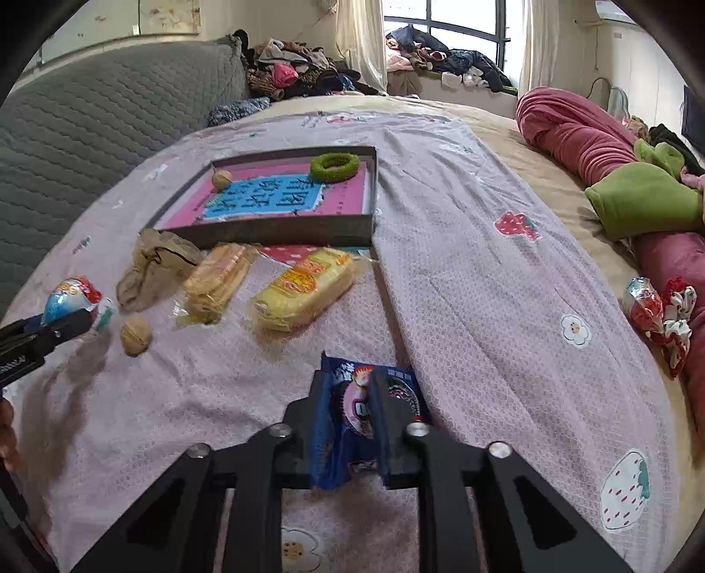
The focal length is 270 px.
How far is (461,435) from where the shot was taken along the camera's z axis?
0.132m

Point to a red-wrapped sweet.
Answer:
[652,309]

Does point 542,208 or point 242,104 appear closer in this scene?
point 542,208

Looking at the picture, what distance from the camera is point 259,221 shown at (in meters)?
0.253

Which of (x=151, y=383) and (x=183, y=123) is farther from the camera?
(x=183, y=123)

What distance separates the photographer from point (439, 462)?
0.056 meters

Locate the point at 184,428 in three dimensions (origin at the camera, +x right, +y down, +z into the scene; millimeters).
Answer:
(-104, 75, 134)

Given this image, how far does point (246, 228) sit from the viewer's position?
25.9 centimetres

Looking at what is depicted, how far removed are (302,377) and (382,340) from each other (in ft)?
0.190

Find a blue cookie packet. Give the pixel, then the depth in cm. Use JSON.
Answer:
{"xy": [353, 410], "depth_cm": 10.1}

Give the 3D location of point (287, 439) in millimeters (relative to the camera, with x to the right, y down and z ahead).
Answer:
(-17, 36, 66)

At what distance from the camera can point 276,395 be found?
0.505ft

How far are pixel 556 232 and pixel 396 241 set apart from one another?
0.233m

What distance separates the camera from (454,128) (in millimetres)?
584

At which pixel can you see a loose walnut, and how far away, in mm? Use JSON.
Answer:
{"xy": [135, 337], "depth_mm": 172}

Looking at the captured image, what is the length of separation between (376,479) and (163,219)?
408mm

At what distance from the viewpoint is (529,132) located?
0.555 meters

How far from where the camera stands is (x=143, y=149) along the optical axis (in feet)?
2.053

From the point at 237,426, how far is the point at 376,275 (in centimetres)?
15.8

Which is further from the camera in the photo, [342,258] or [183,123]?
[183,123]
